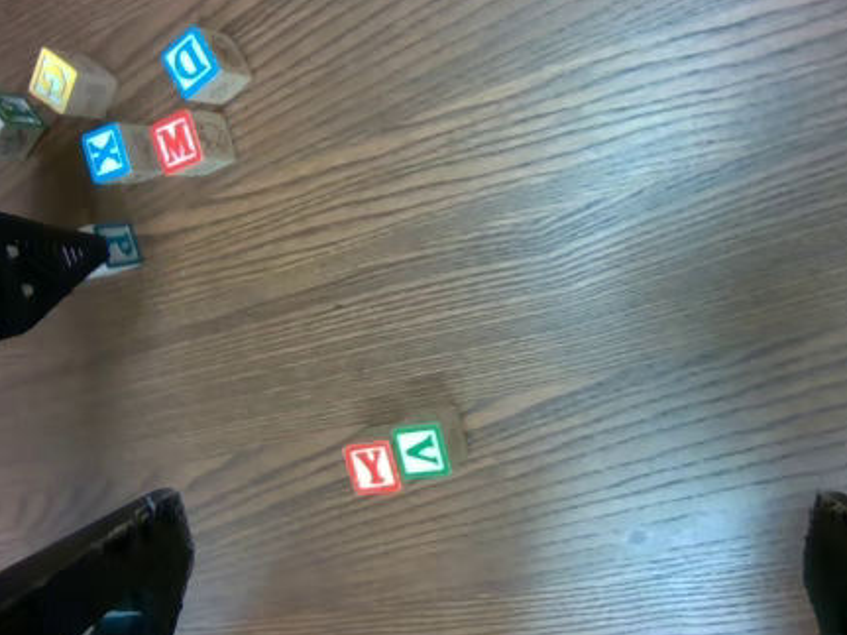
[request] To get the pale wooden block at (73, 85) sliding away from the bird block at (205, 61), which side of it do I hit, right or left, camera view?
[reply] right
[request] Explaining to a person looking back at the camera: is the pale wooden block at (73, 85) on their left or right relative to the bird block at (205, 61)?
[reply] right
